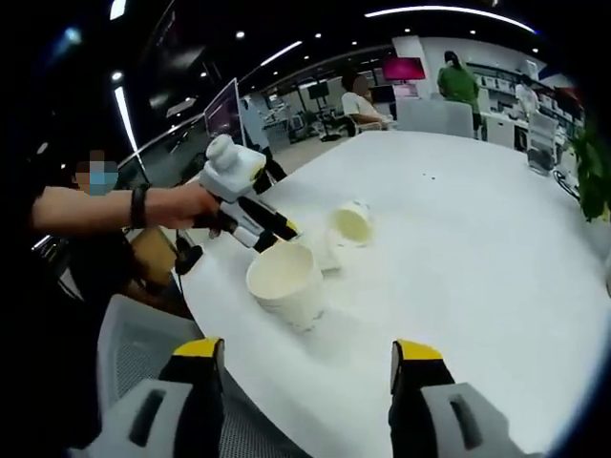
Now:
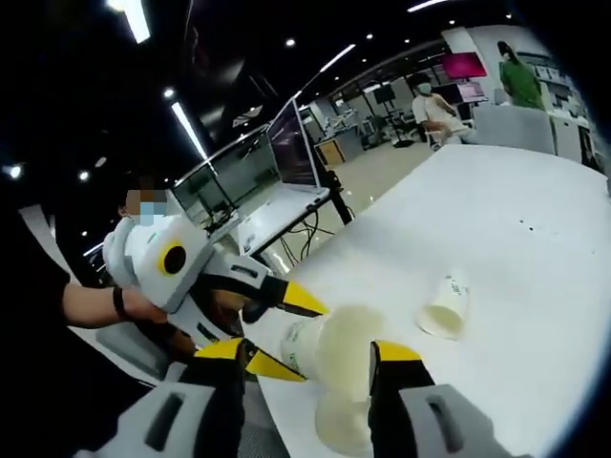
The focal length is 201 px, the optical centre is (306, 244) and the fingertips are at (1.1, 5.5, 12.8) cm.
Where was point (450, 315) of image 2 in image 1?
[354, 218]
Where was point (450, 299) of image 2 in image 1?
[352, 207]
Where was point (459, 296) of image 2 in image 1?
[360, 208]
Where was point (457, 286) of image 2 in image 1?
[359, 202]
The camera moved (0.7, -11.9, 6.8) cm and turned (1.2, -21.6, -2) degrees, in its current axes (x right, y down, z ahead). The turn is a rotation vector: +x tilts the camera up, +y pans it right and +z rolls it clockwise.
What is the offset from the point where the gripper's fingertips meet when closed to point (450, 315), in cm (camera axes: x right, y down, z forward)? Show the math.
In image 1: (354, 218)
Lens distortion: too large to triangulate
Depth ≈ 19.4 cm
Right of the camera ≈ 18.1 cm
Down from the camera ≈ 8.9 cm
From the fingertips = (right, down, depth) − fingertips = (18.1, 8.9, 19.4) − (1.1, 5.5, 12.8) = (17.0, 3.4, 6.6) cm
Would closing now pinch that exact spot? no
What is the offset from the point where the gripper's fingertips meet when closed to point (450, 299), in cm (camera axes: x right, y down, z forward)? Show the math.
In image 1: (352, 207)
Lens distortion: too large to triangulate
Depth ≈ 20.1 cm
Right of the camera ≈ 18.3 cm
Down from the camera ≈ 6.9 cm
From the fingertips = (right, down, depth) − fingertips = (18.3, 6.9, 20.1) − (1.1, 5.5, 12.8) = (17.2, 1.4, 7.3) cm
Would closing now pinch that exact spot? no
